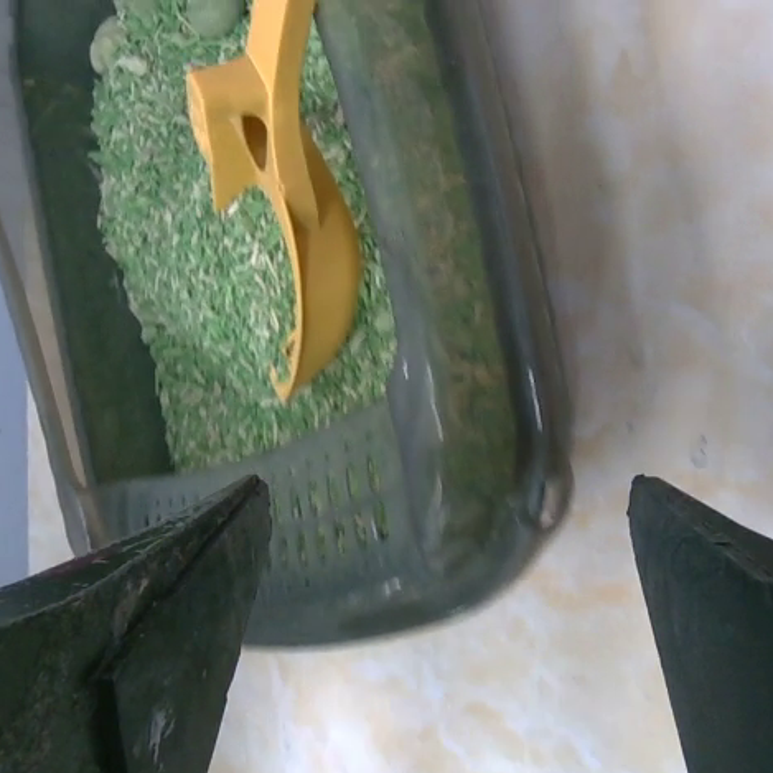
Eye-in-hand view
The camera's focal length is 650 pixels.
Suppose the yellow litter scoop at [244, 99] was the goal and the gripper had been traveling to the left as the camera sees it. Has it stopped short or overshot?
stopped short
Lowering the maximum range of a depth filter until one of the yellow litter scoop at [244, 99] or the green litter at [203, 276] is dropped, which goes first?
the green litter
